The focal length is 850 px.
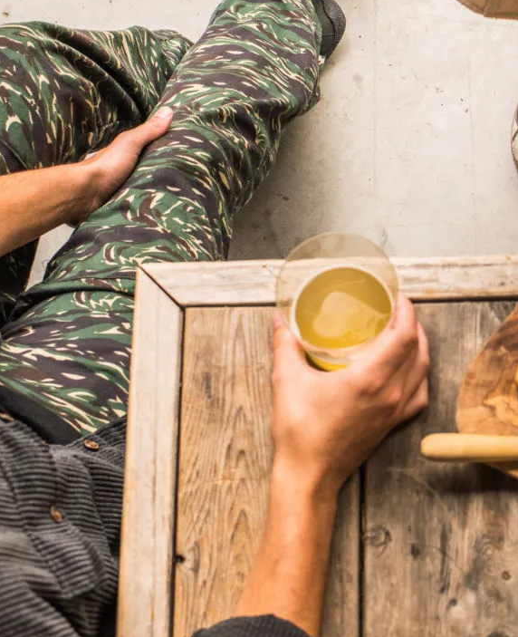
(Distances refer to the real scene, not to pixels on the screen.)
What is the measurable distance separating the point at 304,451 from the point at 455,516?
141 millimetres

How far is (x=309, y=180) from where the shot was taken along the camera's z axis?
152 cm

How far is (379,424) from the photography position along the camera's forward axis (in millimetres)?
750

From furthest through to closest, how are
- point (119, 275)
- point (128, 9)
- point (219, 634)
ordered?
point (128, 9)
point (119, 275)
point (219, 634)

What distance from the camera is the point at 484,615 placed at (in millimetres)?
731

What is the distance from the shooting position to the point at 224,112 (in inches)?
46.5

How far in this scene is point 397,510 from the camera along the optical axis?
2.48ft

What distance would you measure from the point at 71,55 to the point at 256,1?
34 centimetres

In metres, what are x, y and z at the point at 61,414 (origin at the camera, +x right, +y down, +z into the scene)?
(-0.22, 0.10, 0.93)

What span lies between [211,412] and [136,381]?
0.08 metres

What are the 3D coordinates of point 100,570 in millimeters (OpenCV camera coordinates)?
(-143, 227, 785)

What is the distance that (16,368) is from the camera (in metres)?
0.96

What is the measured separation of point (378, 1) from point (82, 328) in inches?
36.2

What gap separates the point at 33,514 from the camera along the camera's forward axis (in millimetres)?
766

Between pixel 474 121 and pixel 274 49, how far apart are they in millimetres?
426

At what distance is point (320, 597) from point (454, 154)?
964 mm

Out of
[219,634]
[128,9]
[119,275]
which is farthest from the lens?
[128,9]

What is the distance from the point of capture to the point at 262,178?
4.35 ft

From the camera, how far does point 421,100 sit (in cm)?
151

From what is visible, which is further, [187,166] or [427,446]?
[187,166]

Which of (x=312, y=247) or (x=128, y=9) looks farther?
(x=128, y=9)

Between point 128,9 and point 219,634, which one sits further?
point 128,9

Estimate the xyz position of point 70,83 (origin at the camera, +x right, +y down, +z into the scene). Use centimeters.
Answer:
(-27, -33, 118)
